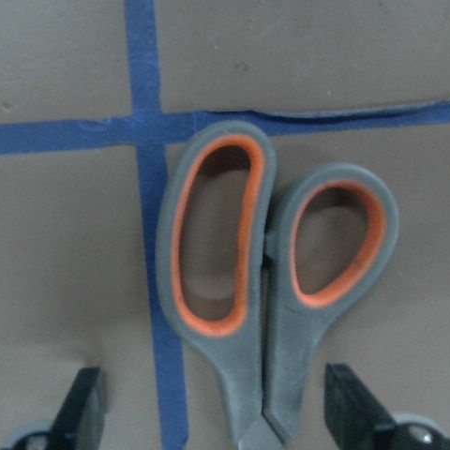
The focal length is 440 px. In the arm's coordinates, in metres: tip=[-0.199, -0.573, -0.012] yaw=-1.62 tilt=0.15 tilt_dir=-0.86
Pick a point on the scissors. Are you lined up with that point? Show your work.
Scissors: pixel (259, 355)
Spot straight below the gripper: (211, 383)
Error right in the image ≈ 0.011 m
Error up in the image ≈ 0.017 m
Image right, in the arm's axes = (cos(yaw), sin(yaw)) = (cos(-1.62), sin(-1.62)) = (-0.049, -0.999)
Image up, in the arm's axes = (-sin(yaw), cos(yaw)) = (0.999, -0.049)
Move = error right × image right + error up × image up = 0.011 × (-0.049, -0.999) + 0.017 × (0.999, -0.049) = (0.016, -0.012) m
Goal = tip + move = (-0.199, -0.573) + (0.016, -0.012) = (-0.183, -0.585) m
Length of the move = √(0.016² + (-0.012)²) = 0.02000 m
Lined up (within 0.02 m)? 0.02000 ≥ 0.02, so no
